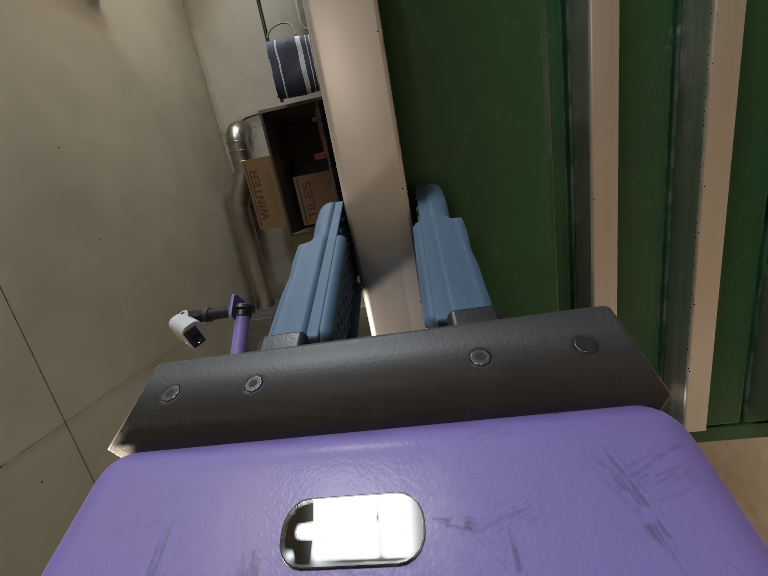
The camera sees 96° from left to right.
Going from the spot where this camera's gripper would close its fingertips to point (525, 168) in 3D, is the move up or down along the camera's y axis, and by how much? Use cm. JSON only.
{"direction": "up", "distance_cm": 2.3}

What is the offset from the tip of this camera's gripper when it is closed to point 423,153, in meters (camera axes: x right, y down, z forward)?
(0.017, -0.030, 0.000)

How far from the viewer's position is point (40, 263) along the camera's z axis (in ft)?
4.489

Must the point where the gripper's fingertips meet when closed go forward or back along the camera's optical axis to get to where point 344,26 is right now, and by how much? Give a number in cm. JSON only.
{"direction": "back", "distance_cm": 4.0}

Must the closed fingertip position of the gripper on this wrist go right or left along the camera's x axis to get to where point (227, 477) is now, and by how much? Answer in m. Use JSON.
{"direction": "left", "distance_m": 0.025}

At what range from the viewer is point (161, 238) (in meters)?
2.026

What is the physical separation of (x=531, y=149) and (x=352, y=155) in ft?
0.261

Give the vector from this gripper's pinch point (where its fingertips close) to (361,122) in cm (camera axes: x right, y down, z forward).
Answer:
(-0.8, -2.8, -3.2)

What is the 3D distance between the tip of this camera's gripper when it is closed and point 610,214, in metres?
0.276

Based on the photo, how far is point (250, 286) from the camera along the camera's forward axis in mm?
2906

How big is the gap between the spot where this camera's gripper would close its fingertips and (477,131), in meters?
0.055

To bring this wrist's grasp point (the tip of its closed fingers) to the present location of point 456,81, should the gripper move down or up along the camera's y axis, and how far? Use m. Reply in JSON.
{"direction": "up", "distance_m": 0.057}

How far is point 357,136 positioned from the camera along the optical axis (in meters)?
0.120

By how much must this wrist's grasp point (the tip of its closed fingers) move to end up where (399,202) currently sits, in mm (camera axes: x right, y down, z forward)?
(5, -2, -26)

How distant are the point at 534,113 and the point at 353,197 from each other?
0.086 meters

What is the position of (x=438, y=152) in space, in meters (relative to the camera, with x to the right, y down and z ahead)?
(0.024, -0.059, 0.151)

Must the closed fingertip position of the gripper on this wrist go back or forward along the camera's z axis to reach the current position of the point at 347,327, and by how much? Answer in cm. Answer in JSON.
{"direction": "back", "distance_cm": 3.5}

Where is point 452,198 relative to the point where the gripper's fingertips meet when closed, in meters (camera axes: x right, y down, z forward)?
(0.030, -0.012, 0.005)

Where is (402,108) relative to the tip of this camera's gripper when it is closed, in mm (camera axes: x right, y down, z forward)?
(7, -48, -4)

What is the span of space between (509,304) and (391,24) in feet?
0.431
